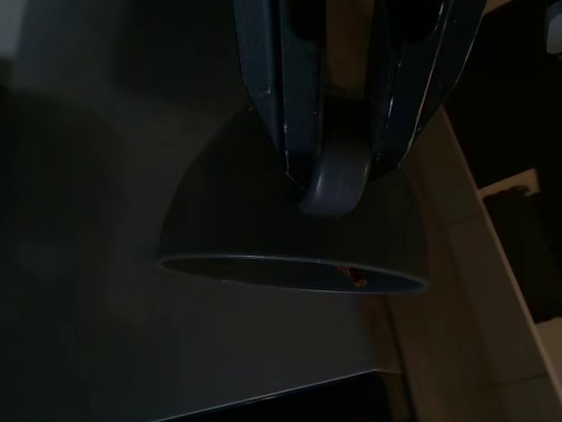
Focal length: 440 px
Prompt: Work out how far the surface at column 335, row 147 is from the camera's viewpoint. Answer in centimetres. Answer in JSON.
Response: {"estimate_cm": 8.6}

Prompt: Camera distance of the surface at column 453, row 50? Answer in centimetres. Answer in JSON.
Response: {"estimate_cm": 7.0}

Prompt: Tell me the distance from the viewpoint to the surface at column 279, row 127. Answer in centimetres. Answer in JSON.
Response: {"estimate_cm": 8.1}

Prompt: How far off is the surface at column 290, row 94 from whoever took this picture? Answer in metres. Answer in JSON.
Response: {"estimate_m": 0.074}

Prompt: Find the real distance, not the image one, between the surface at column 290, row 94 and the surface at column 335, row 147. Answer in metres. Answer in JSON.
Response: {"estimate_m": 0.017}

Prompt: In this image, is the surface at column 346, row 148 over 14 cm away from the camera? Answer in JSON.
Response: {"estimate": false}

